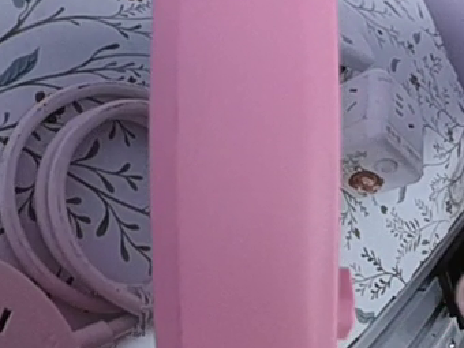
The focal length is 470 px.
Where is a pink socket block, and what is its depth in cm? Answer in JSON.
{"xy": [246, 30], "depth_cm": 6.8}
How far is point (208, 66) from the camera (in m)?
0.069
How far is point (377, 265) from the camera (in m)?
0.313
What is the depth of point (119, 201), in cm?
19.8
